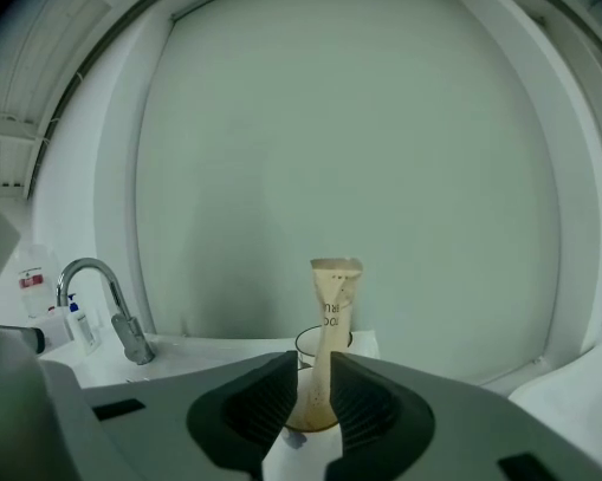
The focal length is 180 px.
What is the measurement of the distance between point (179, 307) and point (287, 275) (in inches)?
15.55

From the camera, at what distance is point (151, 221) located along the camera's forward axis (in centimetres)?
52.5

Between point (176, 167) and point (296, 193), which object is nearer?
point (296, 193)

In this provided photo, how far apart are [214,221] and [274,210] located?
175 millimetres

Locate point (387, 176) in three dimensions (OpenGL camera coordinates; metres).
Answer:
(0.198, 0.154, -0.384)

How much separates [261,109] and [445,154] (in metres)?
0.493

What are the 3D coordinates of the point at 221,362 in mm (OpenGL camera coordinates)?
(-163, -235, -293)

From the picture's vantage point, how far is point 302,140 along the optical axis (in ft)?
1.390

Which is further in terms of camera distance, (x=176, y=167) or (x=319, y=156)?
(x=176, y=167)

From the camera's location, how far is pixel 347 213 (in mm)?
403

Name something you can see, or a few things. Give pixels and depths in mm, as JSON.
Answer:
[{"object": "wrapped toothbrush", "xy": [332, 311], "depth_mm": 146}]

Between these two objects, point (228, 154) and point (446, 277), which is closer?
point (446, 277)

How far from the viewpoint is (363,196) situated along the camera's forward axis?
0.395 m

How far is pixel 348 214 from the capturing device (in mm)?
402

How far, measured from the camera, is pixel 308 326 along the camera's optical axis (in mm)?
418

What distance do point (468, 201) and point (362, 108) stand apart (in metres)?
0.357

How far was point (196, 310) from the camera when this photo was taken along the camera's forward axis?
1.594 ft

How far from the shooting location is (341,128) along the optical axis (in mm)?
405
